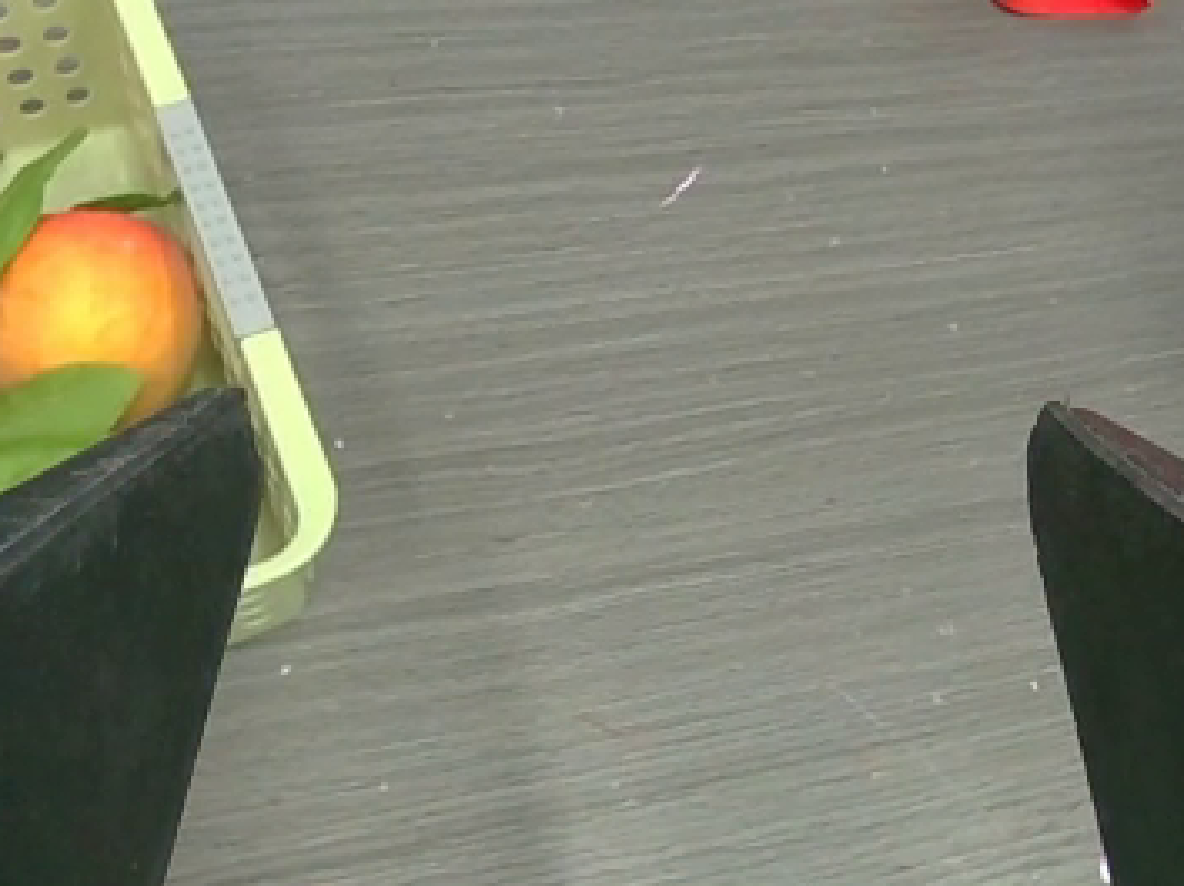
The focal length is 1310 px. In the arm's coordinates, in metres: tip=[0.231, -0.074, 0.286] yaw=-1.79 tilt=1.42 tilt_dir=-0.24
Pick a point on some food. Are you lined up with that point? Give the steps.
Food: at (98, 285)
Spot straight below the gripper: (483, 797)
Error right in the picture ≈ -0.120 m
Error up in the picture ≈ 0.118 m
Picture right, in the arm's axes = (cos(yaw), sin(yaw)) = (cos(-1.79), sin(-1.79)) = (-0.217, -0.976)
Picture up, in the arm's axes = (-sin(yaw), cos(yaw)) = (0.976, -0.217)
Move = error right × picture right + error up × picture up = -0.120 × (-0.217, -0.976) + 0.118 × (0.976, -0.217) = (0.141, 0.092) m
Target = tip + move = (0.231, -0.074) + (0.141, 0.092) = (0.372, 0.018) m
Length of the move = √(0.141² + 0.092²) = 0.168 m
Lined up (within 0.02 m)? 0.168 ≥ 0.02, so no
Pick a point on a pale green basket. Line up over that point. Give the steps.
Pale green basket: at (25, 51)
Spot straight below the gripper: (483, 797)
Error right in the picture ≈ -0.166 m
Error up in the picture ≈ 0.209 m
Picture right, in the arm's axes = (cos(yaw), sin(yaw)) = (cos(-1.79), sin(-1.79)) = (-0.217, -0.976)
Picture up, in the arm's axes = (-sin(yaw), cos(yaw)) = (0.976, -0.217)
Move = error right × picture right + error up × picture up = -0.166 × (-0.217, -0.976) + 0.209 × (0.976, -0.217) = (0.240, 0.117) m
Target = tip + move = (0.231, -0.074) + (0.240, 0.117) = (0.471, 0.043) m
Length of the move = √(0.240² + 0.117²) = 0.267 m
Lined up before moving (within 0.02 m)? 0.267 ≥ 0.02, so no
